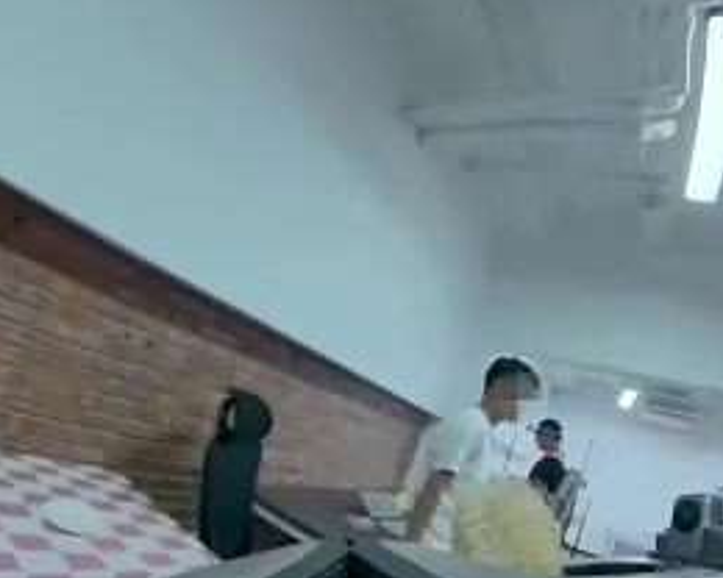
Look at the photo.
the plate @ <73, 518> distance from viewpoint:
75.2 centimeters
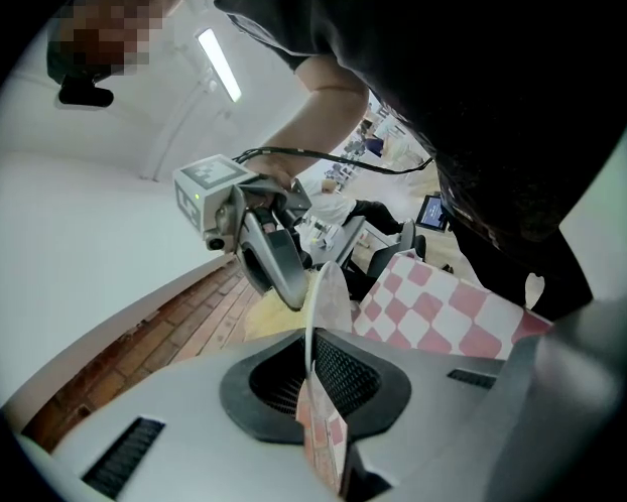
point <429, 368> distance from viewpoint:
4.5 centimeters
